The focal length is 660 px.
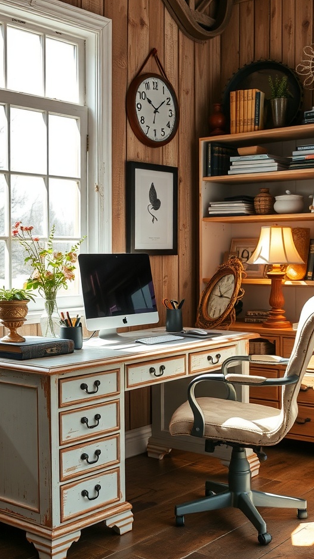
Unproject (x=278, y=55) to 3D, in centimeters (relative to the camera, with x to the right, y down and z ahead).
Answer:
(79, -146, 430)

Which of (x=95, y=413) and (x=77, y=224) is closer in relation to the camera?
(x=95, y=413)

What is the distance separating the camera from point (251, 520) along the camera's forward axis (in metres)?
2.70

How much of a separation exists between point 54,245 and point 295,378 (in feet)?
5.00

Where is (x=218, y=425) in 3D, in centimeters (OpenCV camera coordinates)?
(25, 60, 271)

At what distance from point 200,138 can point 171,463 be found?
2.02 m

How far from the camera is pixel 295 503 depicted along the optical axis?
2879 mm

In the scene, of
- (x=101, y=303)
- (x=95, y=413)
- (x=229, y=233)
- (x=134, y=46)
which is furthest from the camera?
(x=229, y=233)

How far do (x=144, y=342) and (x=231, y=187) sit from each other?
1.82 m

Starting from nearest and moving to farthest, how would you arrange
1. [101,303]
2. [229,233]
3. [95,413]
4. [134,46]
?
[95,413] < [101,303] < [134,46] < [229,233]

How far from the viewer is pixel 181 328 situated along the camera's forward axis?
354cm

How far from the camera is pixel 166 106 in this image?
13.3 ft

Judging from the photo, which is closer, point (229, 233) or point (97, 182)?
point (97, 182)

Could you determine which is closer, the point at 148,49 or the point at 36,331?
the point at 36,331

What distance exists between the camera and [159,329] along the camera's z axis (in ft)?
12.2

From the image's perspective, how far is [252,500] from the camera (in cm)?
286

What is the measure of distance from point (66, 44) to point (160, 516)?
8.04 ft

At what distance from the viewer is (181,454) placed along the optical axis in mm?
3865

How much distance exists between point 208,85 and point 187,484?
2.61 m

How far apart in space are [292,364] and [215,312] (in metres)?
1.34

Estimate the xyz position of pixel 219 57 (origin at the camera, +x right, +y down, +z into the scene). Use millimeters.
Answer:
(435, -1537, 4571)

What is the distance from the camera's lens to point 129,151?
3831 mm

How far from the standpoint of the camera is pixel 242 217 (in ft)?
13.5
